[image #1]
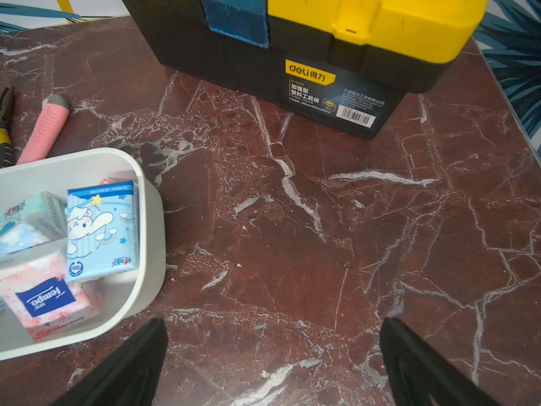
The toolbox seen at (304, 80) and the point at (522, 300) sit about 0.310m from each other.
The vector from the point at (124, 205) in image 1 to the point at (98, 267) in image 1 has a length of 0.051m.
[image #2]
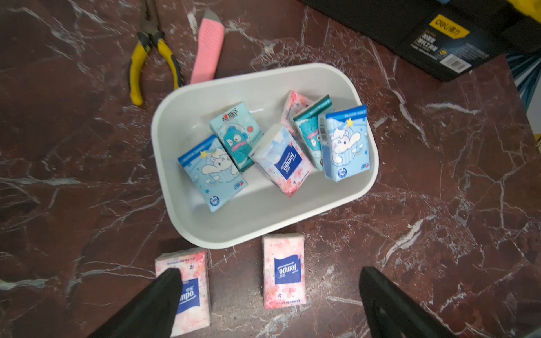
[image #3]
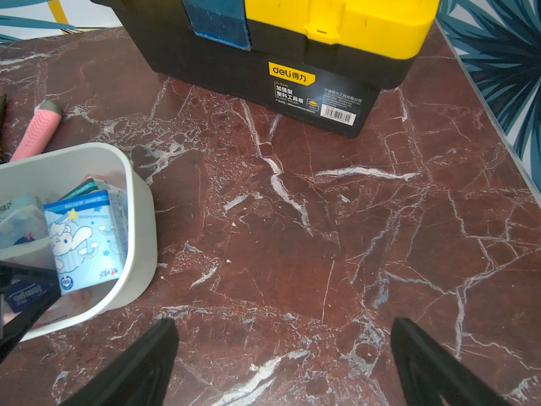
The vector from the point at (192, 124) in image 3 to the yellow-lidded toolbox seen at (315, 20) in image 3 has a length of 0.213m.
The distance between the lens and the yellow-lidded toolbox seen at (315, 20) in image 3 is 0.179m.
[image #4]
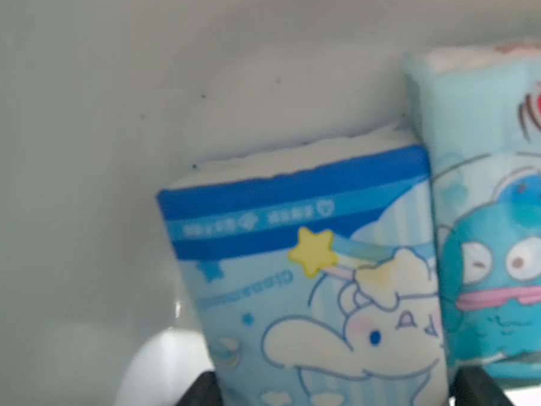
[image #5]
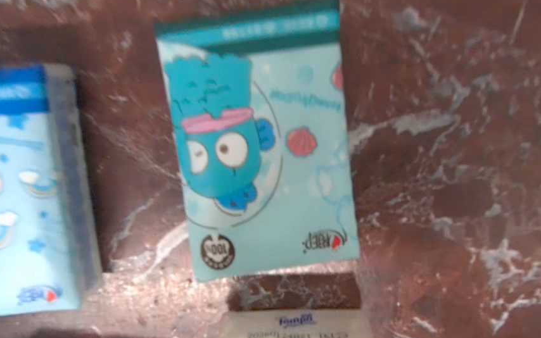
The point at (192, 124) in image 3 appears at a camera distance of 0.331m.
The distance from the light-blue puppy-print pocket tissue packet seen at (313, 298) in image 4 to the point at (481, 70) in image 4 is 0.049m.
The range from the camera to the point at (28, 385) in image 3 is 0.238m.
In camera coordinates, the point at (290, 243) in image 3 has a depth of 0.264m.
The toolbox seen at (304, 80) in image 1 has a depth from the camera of 0.247m.
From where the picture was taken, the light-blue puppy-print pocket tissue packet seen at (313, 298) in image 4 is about 0.079m away.
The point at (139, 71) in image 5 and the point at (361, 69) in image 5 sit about 0.076m from each other.
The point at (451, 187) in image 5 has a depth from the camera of 0.153m.
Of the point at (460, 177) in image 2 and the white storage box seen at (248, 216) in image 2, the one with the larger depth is the point at (460, 177) in image 2.
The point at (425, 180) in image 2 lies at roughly 0.322m from the camera.
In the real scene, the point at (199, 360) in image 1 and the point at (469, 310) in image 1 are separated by 0.279m, point to point.
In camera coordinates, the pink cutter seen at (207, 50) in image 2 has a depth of 0.269m.
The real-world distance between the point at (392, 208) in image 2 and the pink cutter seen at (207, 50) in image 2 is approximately 0.358m.
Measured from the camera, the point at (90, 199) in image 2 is 0.225m away.
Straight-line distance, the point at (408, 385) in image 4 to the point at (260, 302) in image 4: 0.033m.
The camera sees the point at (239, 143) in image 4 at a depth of 0.099m.
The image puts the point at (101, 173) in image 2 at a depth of 0.232m.
